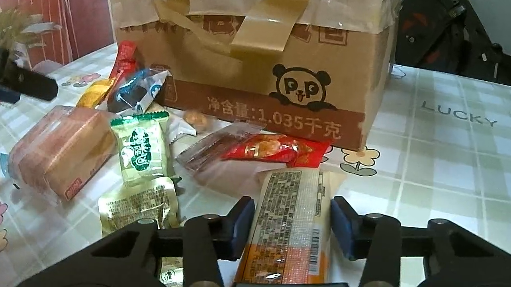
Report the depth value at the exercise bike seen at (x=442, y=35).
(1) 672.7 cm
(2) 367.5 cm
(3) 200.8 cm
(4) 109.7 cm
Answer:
4
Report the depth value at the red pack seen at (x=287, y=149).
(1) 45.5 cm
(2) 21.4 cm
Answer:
2
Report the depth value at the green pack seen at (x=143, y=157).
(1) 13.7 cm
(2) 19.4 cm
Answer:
2
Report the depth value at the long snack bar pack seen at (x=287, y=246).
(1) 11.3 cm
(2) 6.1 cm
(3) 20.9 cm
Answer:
1
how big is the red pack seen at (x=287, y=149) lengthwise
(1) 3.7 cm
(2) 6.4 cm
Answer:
2
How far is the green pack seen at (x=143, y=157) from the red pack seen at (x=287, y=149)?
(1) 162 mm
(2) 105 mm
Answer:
2
